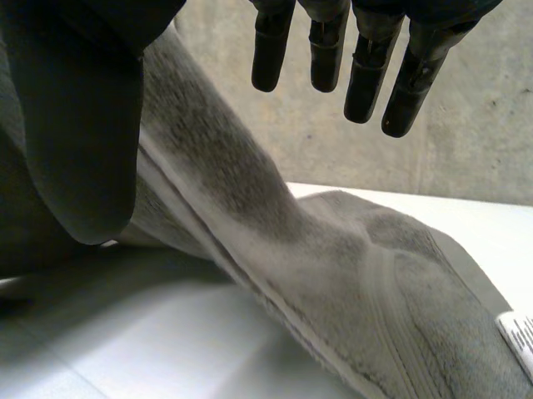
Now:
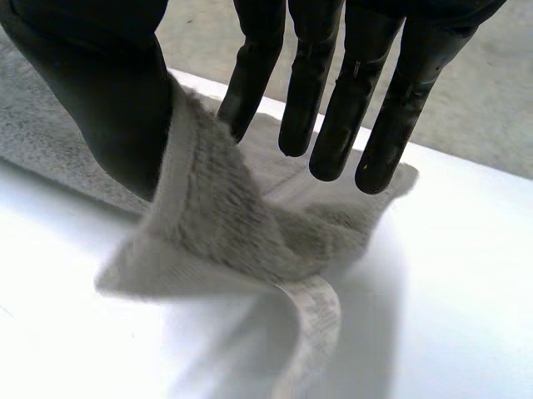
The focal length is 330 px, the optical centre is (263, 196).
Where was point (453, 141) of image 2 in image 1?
out of view
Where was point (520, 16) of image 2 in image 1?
out of view
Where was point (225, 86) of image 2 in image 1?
[360, 191]
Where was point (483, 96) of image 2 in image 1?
out of view
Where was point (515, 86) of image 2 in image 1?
out of view
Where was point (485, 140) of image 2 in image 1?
out of view
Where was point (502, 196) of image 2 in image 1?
out of view
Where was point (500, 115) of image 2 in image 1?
out of view
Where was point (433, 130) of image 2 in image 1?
out of view
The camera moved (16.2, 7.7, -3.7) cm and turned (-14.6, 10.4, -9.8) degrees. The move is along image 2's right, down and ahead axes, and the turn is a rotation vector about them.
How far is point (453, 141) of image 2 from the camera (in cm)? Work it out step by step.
Same point in image 1: out of view, so can't triangulate
Depth by eye ≈ 52.0 cm
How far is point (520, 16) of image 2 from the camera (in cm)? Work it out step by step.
Same point in image 1: out of view, so can't triangulate
Depth by eye ≈ 43.3 cm
